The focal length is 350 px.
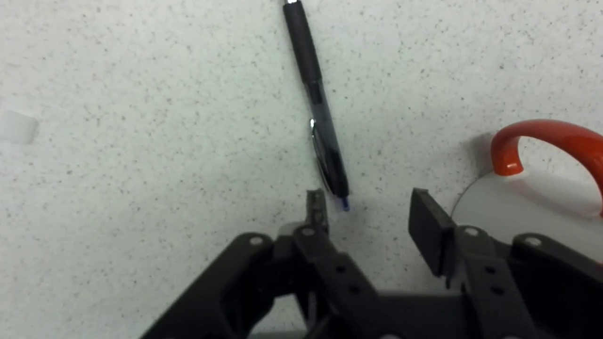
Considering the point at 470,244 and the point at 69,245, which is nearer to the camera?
the point at 470,244

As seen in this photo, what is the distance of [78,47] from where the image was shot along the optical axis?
18.7cm

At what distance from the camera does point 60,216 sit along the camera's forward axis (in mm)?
210

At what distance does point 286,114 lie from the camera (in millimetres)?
205

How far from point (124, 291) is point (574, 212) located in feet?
0.865

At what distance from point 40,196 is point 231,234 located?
11.5 cm

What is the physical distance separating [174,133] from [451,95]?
16.7cm

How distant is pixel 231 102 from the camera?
20.1cm

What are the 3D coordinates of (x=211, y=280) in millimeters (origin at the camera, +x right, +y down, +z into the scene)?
(-26, 31, 99)

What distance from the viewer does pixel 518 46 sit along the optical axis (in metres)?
0.205

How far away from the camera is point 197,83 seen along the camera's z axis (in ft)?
0.645

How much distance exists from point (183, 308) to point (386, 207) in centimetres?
16.1

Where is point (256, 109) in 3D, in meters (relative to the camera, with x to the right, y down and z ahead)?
(-0.027, -0.036, 0.203)

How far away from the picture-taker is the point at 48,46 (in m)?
0.186

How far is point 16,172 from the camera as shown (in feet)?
0.662

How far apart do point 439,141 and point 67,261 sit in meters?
0.245

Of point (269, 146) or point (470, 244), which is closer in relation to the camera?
point (470, 244)

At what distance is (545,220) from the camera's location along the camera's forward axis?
6.76 inches

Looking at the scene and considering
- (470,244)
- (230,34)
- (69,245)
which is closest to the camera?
(470,244)

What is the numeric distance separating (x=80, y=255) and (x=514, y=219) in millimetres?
255

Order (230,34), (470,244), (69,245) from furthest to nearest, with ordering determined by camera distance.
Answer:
(69,245) → (230,34) → (470,244)

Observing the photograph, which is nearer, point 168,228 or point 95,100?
point 95,100

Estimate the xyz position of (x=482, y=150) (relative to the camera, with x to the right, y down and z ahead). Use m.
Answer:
(0.114, -0.013, 0.220)
